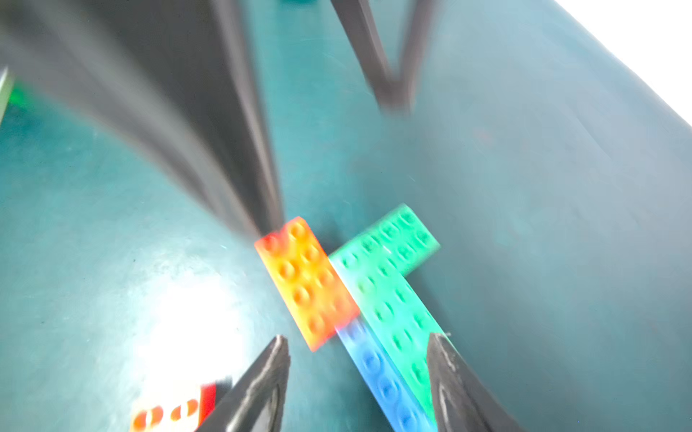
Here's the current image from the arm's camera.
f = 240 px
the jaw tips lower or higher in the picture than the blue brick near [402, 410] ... higher
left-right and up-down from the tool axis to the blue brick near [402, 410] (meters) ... 0.028 right, then 0.054 down
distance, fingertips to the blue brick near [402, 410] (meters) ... 0.061
